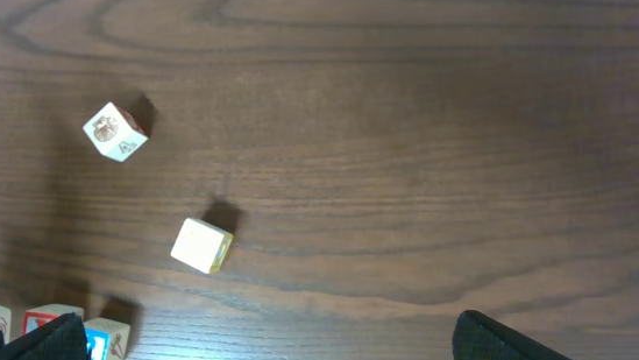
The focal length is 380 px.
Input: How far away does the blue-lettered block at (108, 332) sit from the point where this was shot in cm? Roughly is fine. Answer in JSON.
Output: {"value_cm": 27}
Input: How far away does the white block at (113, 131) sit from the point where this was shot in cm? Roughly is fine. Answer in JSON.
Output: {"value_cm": 28}
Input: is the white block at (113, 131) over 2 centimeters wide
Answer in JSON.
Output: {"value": true}
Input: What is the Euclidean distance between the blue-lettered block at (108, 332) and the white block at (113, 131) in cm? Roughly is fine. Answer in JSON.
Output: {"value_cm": 15}
